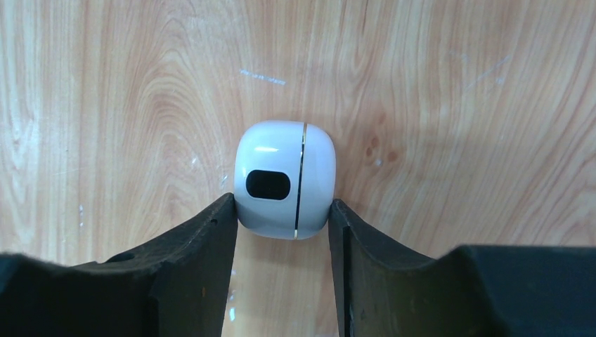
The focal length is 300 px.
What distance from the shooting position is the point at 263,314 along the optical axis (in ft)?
0.560

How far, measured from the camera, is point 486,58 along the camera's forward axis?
0.433ft

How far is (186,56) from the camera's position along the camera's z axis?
145 mm

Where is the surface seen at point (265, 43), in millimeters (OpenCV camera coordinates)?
(-14, -58, 140)

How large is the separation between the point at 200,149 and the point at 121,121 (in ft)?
0.145

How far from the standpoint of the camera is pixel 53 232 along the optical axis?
174 mm

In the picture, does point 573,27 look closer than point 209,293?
No

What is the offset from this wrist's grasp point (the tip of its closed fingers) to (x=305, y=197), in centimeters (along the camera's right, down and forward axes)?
(1.0, -0.5, -1.8)

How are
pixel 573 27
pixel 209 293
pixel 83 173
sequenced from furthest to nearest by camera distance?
1. pixel 83 173
2. pixel 573 27
3. pixel 209 293

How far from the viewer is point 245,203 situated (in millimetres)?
134

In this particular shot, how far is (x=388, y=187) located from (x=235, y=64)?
9.5cm

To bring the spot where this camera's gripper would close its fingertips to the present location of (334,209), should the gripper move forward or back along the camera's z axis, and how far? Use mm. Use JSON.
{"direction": "back", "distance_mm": 24}

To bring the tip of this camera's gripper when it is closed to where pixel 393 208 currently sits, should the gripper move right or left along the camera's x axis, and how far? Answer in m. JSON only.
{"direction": "right", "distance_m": 0.055}

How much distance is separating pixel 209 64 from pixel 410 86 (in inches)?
3.74

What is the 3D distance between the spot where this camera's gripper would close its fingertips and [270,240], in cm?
2.5

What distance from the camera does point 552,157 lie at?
0.451 feet

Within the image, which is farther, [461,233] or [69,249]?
[69,249]

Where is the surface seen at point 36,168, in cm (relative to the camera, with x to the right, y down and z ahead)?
(-14.4, 0.1, 16.6)

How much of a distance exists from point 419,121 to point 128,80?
144 mm

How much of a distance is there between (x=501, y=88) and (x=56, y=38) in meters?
0.215

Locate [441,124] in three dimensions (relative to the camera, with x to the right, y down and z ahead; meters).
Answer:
(0.068, -0.020, 0.140)

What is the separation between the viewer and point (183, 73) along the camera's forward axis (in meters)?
0.147

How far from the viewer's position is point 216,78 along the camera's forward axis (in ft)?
0.479

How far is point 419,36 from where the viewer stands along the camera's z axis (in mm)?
133

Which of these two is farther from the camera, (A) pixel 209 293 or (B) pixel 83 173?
(B) pixel 83 173

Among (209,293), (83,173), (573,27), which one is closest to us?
(209,293)

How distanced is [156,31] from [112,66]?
0.030 metres
